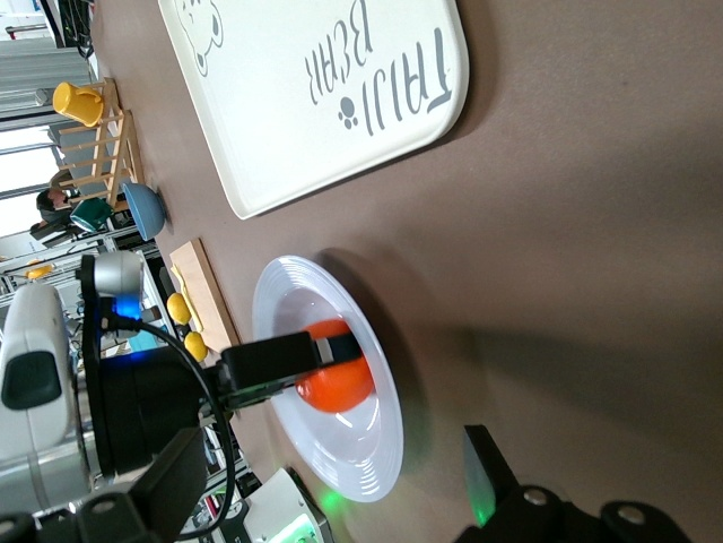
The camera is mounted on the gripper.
(1) State whether the orange @ column 334, row 389 appears left or right of the gripper. Answer in a sentence.
Solution: From the hand's current position, the orange @ column 334, row 389 is to the left.
(2) Fingertips to the plate @ column 353, row 447: how far, in cm? Answer in a sentence.
Solution: The plate @ column 353, row 447 sits 27.0 centimetres from the gripper's fingertips.
(3) Please estimate how far the orange @ column 334, row 389 lies ahead of the gripper tips along its pointing axis. (in cm) Answer in a sentence.
Solution: The remaining forward travel before the fingers are even with the orange @ column 334, row 389 is 16.8 centimetres.
